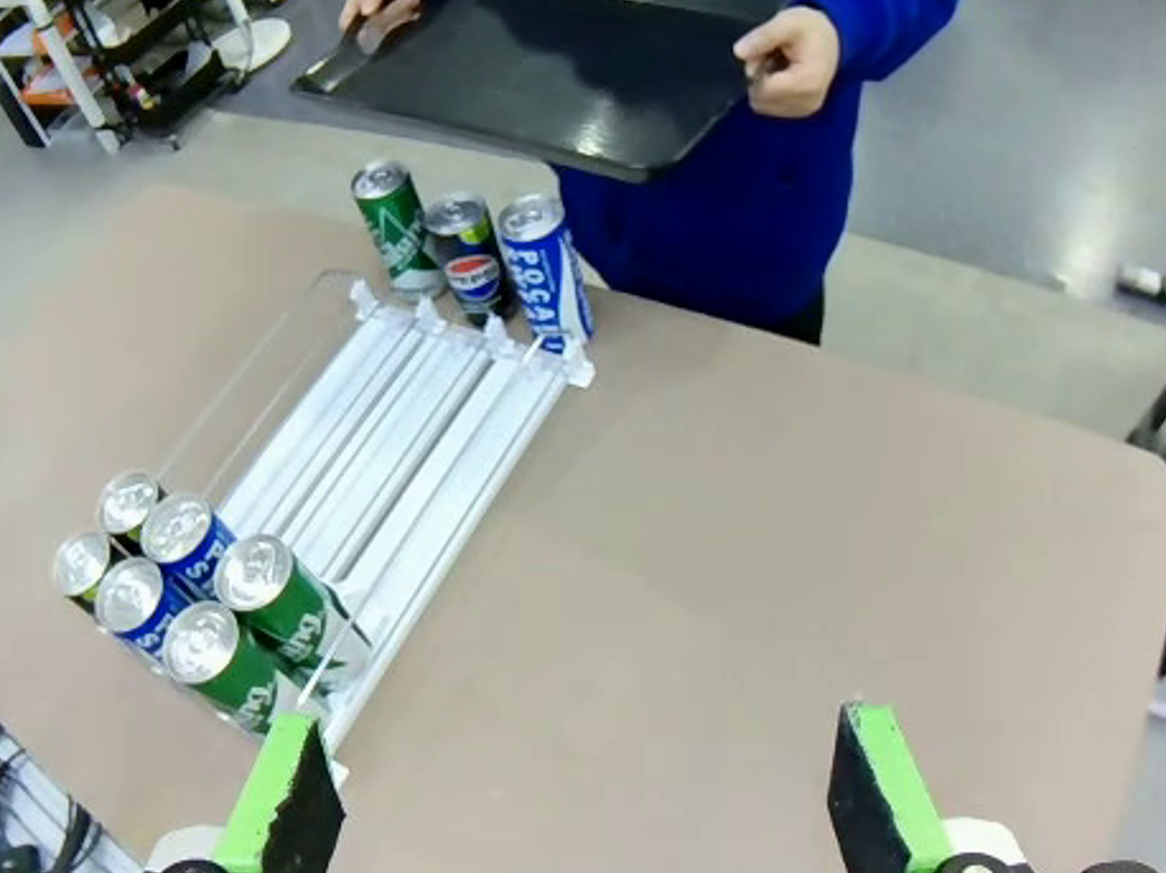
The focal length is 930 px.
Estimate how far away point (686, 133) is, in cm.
63.8
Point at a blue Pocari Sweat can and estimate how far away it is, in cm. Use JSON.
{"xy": [538, 248], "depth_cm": 67.7}
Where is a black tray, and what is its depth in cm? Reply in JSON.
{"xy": [599, 69], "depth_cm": 71.1}
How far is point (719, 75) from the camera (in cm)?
67.8
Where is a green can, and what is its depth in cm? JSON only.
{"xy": [385, 192], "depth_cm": 73.2}
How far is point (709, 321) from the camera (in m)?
0.76
